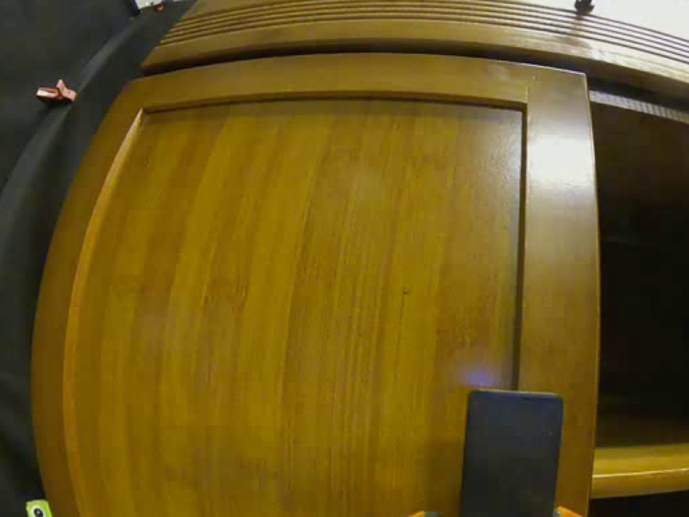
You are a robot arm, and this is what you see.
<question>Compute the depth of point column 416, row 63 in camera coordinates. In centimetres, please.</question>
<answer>approx. 20.5 cm</answer>
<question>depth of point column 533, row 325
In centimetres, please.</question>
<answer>approx. 15.6 cm</answer>
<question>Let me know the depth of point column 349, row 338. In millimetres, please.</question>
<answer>approx. 171 mm</answer>
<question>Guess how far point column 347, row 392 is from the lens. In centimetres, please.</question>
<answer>approx. 16.5 cm</answer>
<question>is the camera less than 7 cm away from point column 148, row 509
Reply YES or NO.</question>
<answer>NO</answer>
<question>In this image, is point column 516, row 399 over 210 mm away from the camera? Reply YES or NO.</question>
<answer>NO</answer>
